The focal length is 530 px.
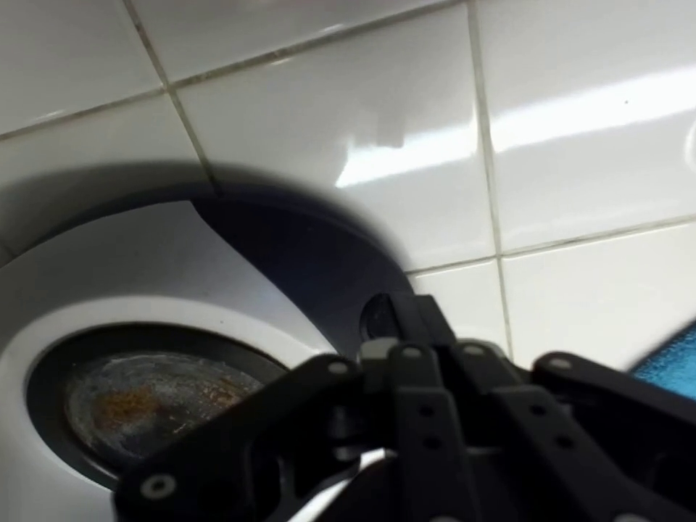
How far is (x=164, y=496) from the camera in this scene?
3.21 inches

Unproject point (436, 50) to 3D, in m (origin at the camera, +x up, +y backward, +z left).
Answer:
(0.074, -0.189, -0.031)

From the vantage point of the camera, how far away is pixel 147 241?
20.1cm

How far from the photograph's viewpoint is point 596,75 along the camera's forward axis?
0.194 metres

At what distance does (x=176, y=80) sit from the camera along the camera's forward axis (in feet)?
0.644

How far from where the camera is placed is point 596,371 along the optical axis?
122 mm

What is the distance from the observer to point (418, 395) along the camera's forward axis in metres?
0.103

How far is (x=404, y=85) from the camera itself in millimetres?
197

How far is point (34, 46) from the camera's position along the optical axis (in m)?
0.189

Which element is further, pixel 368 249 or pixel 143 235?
pixel 368 249

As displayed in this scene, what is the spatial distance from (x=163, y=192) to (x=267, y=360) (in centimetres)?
8.6

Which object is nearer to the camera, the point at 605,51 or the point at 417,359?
the point at 417,359

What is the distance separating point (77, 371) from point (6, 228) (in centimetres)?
8.1

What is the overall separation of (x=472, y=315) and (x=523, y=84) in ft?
0.378

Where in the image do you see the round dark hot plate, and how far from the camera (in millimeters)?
(139,399), 226 millimeters

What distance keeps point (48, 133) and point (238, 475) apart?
182 mm

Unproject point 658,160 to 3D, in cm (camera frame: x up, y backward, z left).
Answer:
(3.9, -21.5, -12.0)

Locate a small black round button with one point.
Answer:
[378,317]

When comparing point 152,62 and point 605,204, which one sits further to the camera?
point 605,204
